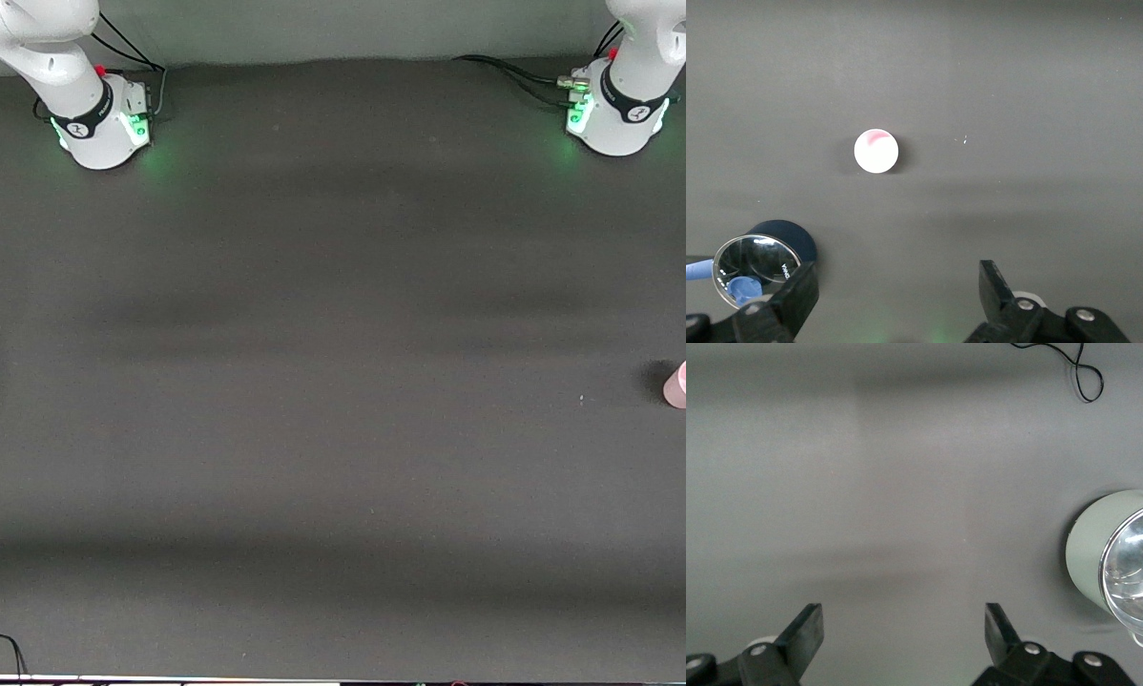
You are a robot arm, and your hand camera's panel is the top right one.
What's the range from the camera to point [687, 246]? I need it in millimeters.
About 601 mm.
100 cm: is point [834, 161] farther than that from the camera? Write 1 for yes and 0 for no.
0
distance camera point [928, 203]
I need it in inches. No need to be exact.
About 23 in.
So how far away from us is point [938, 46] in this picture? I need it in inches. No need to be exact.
About 20 in.
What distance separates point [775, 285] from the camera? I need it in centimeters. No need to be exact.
About 54 cm.
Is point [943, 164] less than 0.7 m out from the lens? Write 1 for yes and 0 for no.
1
